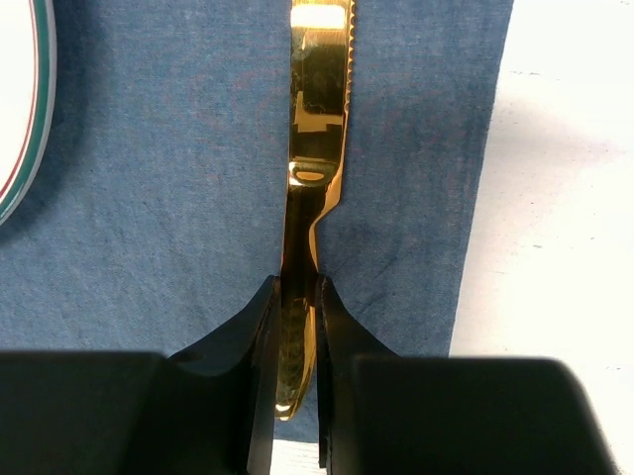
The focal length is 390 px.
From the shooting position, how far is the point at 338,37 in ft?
0.38

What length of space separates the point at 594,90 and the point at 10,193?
0.641ft

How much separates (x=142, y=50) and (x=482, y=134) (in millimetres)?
116

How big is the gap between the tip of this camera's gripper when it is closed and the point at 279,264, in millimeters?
12

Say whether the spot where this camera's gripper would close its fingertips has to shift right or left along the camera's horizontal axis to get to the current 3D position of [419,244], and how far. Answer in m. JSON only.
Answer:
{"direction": "right", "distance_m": 0.044}

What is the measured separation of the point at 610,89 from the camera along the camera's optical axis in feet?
0.39

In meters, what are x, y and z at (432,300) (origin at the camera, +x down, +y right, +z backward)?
(0.022, 0.045, -0.152)

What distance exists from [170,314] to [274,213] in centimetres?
6.8

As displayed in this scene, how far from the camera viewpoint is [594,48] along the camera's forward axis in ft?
0.38

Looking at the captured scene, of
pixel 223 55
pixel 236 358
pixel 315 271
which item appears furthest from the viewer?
pixel 315 271

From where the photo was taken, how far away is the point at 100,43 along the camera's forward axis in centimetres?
12.8

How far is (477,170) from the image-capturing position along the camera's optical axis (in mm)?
131

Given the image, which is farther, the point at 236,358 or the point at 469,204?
the point at 469,204

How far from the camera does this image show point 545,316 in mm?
151

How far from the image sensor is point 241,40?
123 millimetres

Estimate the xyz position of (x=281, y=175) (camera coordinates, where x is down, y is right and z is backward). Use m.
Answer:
(-0.024, -0.013, -0.139)

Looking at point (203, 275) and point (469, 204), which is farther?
point (203, 275)

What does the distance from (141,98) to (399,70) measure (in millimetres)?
88

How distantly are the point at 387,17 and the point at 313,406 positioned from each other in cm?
16.0

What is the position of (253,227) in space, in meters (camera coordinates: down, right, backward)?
(-0.006, -0.024, -0.148)

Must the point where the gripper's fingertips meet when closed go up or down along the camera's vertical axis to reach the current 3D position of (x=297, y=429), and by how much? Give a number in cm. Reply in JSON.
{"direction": "down", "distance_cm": 7.4}

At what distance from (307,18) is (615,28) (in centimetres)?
9.1

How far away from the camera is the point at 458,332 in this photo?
6.19 inches

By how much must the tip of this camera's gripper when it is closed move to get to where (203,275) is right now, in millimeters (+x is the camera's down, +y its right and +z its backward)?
(-3, -40, -10)

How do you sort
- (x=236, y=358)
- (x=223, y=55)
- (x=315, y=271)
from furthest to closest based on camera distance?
(x=315, y=271) → (x=223, y=55) → (x=236, y=358)

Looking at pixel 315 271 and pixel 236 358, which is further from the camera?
pixel 315 271

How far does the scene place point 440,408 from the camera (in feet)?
0.10
